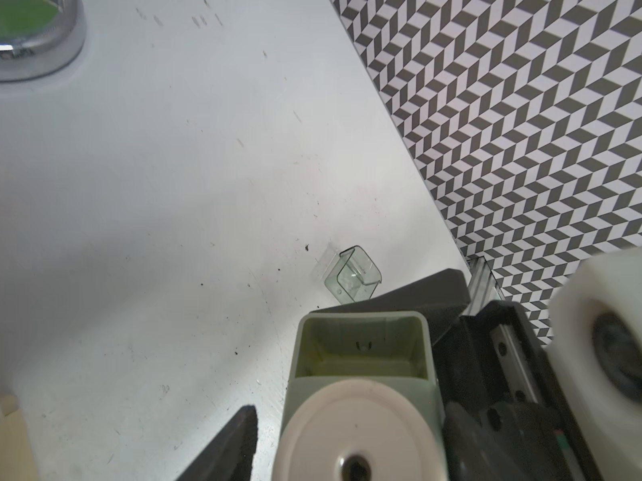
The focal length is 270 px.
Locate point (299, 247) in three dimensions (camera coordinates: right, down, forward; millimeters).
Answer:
(-24, 9, 315)

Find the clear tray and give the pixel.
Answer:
[353, 279]

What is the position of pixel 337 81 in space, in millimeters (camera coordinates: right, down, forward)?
(30, -254, 470)

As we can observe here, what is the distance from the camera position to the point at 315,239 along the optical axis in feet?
1.092

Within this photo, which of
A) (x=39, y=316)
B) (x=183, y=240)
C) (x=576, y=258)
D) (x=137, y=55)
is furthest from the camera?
(x=576, y=258)

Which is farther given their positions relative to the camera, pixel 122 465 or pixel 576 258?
pixel 576 258

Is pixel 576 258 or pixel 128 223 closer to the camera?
pixel 128 223

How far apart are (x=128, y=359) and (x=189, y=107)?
223mm

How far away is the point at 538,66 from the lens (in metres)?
0.419

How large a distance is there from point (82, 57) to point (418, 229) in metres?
0.482

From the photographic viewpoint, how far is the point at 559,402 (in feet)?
0.322

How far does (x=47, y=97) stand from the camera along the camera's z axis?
0.209 meters

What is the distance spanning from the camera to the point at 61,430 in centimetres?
16.2

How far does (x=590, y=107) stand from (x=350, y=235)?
414 mm

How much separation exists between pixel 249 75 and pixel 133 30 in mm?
117

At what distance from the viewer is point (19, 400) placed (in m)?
0.156

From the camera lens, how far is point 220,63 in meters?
0.322

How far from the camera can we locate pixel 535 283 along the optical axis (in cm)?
57.7
